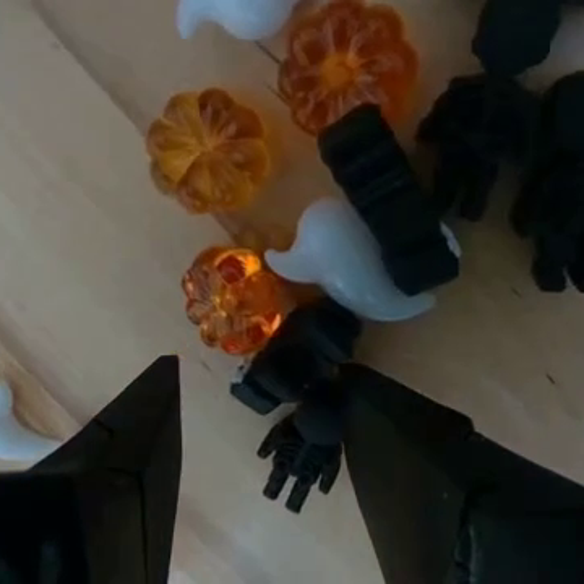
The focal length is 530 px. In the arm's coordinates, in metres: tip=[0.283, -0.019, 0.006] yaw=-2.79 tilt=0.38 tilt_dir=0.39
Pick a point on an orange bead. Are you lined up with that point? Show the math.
Orange bead: at (352, 59)
Spot straight below the gripper: (290, 388)
Offset right in the picture ≈ 0.009 m
Offset up in the picture ≈ 0.062 m
Picture right, in the arm's axes = (cos(yaw), sin(yaw)) = (cos(-2.79), sin(-2.79)) = (-0.939, -0.344)
Picture up, in the arm's axes = (-sin(yaw), cos(yaw)) = (0.344, -0.939)
Move = offset right * picture right + offset up * picture up = 0.009 * (-0.939, -0.344) + 0.062 * (0.344, -0.939) = (0.013, -0.061) m
Target = tip + move = (0.283, -0.019) + (0.013, -0.061) = (0.296, -0.080) m
Distance to move = sqrt(0.013^2 + (-0.061)^2) = 0.062 m
Lined up (within 0.02 m)? 0.062 >= 0.02, so no
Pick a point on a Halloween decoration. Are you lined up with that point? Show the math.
Halloween decoration: at (236, 297)
Spot straight below the gripper: (290, 388)
Offset right in the picture ≈ -0.011 m
Offset up in the picture ≈ 0.018 m
Picture right, in the arm's axes = (cos(yaw), sin(yaw)) = (cos(-2.79), sin(-2.79)) = (-0.939, -0.344)
Picture up, in the arm's axes = (-sin(yaw), cos(yaw)) = (0.344, -0.939)
Move = offset right * picture right + offset up * picture up = -0.011 * (-0.939, -0.344) + 0.018 * (0.344, -0.939) = (0.017, -0.013) m
Target = tip + move = (0.283, -0.019) + (0.017, -0.013) = (0.300, -0.032) m
Distance to move = sqrt(0.017^2 + (-0.013)^2) = 0.021 m
Lined up (within 0.02 m)? 0.021 >= 0.02, so no
